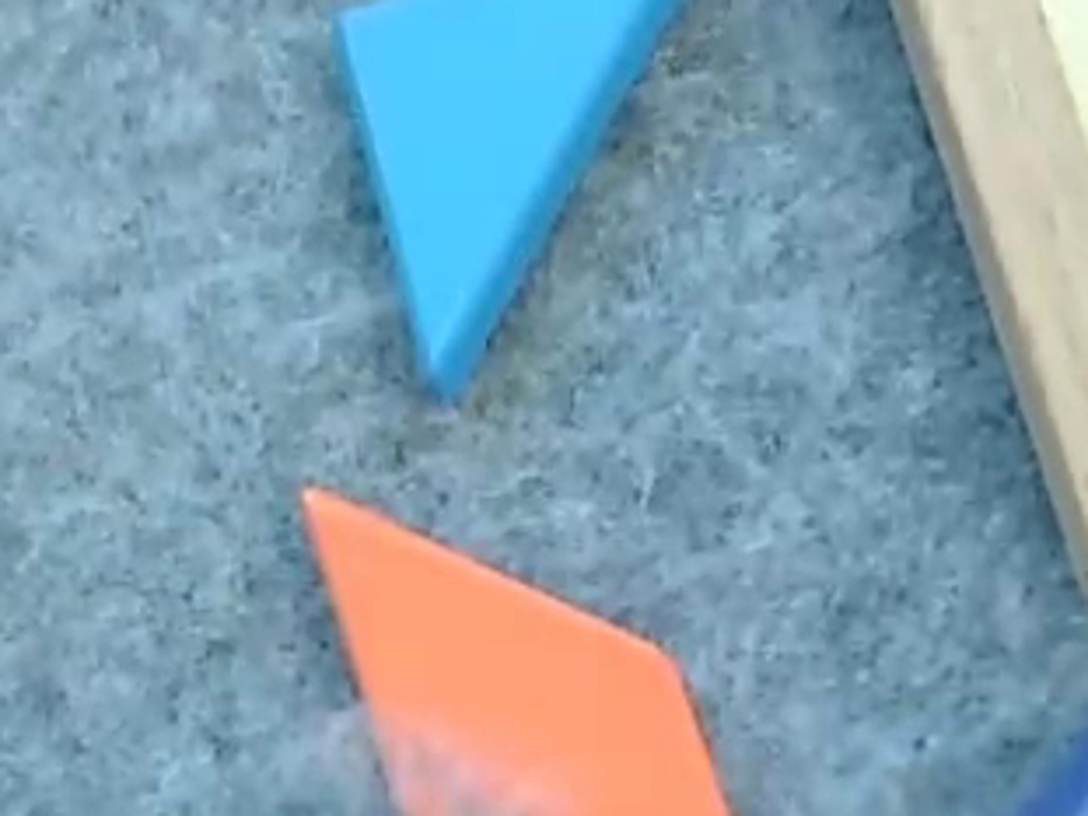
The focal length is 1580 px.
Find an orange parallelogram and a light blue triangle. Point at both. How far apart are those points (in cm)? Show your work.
Orange parallelogram: pixel (530, 719), depth: about 12.8 cm
Light blue triangle: pixel (491, 71), depth: about 13.4 cm
Gap in the image plane: about 5.4 cm
Depth gap = 13.4 - 12.8 = 0.6 cm
Total distance = sqrt(gap in the image plane^2 + depth gap^2) = sqrt(5.4^2 + 0.6^2) = 5.4 cm
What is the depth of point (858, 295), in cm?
13.6
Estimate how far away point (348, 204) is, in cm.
14.4
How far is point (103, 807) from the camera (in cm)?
14.3
